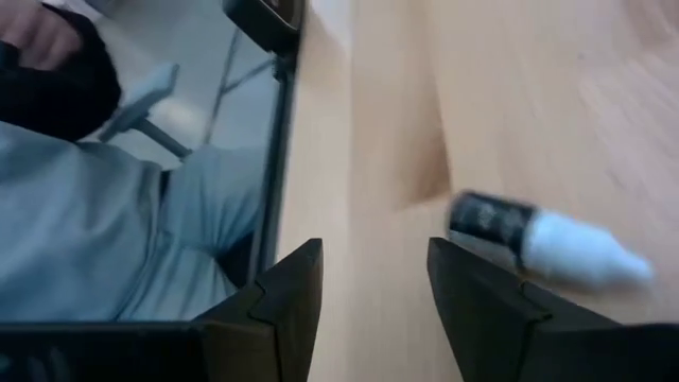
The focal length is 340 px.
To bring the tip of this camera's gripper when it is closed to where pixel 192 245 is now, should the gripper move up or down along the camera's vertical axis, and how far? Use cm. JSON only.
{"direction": "down", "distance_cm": 7.4}

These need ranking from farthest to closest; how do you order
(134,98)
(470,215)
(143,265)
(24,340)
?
(134,98)
(143,265)
(470,215)
(24,340)

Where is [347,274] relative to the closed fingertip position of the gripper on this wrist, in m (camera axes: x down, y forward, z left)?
(0.014, 0.025, 0.008)

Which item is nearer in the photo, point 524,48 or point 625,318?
point 625,318

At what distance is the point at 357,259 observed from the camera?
13.4cm

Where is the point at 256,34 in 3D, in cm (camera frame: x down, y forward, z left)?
(-10.9, 23.5, 5.9)

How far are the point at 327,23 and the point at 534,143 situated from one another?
16.4 centimetres

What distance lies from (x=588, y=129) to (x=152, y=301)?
612 millimetres

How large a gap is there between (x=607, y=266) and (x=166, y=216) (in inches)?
25.80

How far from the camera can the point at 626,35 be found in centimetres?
10.7

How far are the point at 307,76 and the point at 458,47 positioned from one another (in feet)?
0.320

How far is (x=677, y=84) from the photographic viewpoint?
0.094m

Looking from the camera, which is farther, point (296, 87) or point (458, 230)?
point (296, 87)

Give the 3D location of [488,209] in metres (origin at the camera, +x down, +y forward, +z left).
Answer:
(0.005, 0.103, -0.045)

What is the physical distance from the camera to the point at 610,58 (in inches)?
4.22

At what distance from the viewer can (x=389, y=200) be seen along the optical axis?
13.6 centimetres

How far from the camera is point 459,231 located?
0.359ft

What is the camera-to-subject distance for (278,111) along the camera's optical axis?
0.216m

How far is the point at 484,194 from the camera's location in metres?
0.114

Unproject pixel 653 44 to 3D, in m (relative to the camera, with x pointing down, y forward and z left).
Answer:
(-0.045, 0.102, -0.094)

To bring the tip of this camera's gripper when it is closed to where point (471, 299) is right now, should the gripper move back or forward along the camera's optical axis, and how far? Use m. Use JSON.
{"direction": "back", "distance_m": 0.033}

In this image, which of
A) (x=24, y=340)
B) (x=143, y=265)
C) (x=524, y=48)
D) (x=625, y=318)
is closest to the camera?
(x=24, y=340)

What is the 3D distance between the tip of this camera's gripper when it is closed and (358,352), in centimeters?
3.9

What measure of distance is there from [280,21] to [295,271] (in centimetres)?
20.5

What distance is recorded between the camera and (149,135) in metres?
0.764

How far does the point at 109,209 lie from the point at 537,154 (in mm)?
648

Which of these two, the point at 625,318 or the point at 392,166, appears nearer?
the point at 625,318
